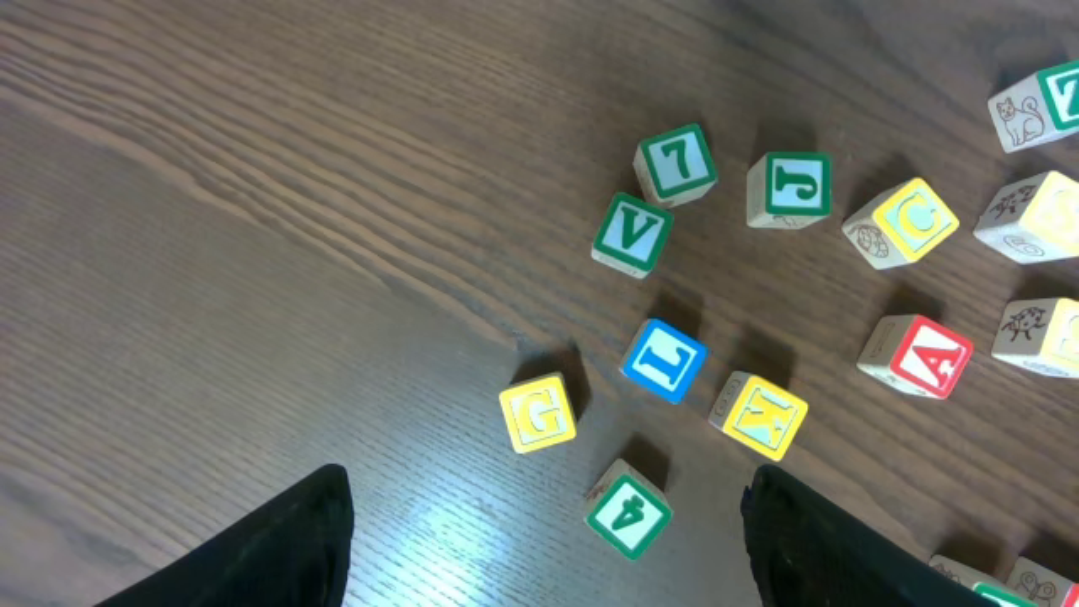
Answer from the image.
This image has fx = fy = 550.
(1) Depth reading at the block at 897,228 in mm?
Solution: 250 mm
(2) Tell me the width of the yellow-faced cube at 536,412 in the real world. I need it in mm.
Solution: 31 mm
